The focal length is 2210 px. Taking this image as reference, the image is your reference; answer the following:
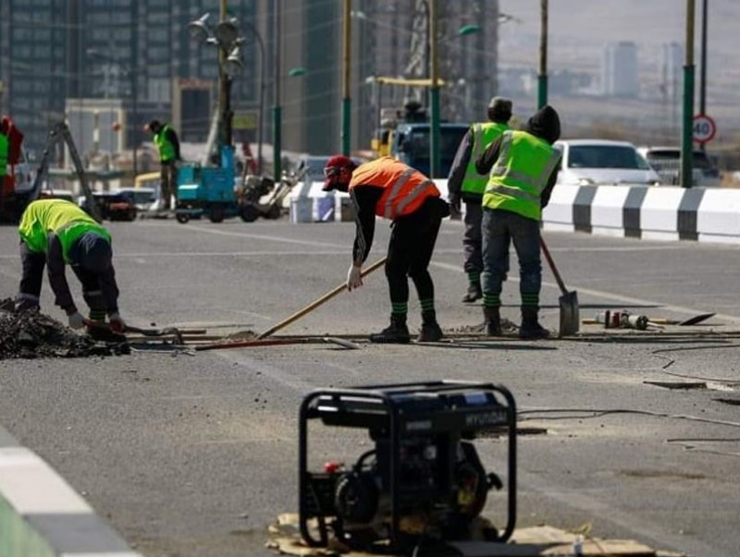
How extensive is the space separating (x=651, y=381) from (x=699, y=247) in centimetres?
1732

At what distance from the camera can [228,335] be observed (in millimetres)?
16656

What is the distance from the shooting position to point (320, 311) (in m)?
19.7

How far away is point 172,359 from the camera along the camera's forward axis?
1483 cm

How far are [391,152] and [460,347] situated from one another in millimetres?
34382

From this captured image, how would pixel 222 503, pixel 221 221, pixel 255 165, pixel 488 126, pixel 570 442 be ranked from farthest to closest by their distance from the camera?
pixel 255 165 > pixel 221 221 > pixel 488 126 > pixel 570 442 > pixel 222 503

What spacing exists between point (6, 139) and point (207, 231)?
445 cm

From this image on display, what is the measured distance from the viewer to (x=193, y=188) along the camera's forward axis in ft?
139

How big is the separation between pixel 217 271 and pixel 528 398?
498 inches

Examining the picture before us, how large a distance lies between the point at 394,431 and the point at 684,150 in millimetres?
30528

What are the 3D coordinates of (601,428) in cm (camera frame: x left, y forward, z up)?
(-119, 1138, -77)

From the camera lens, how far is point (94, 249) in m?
15.6

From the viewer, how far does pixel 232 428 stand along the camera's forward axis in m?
11.3

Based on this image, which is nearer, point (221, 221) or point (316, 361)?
point (316, 361)

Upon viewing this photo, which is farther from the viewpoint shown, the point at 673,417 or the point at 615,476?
the point at 673,417

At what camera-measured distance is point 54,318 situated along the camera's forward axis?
59.1 ft

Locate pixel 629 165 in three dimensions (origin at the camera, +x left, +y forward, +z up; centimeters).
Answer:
(-491, 4181, 213)

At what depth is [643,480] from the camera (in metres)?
9.63

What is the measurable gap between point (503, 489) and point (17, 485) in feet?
7.36

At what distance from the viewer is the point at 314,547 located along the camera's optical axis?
25.5 feet

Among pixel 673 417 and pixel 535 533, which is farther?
pixel 673 417

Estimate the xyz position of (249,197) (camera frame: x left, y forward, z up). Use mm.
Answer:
(2525, 46250, 1703)

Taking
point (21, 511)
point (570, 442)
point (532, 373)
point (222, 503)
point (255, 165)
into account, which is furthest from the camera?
point (255, 165)
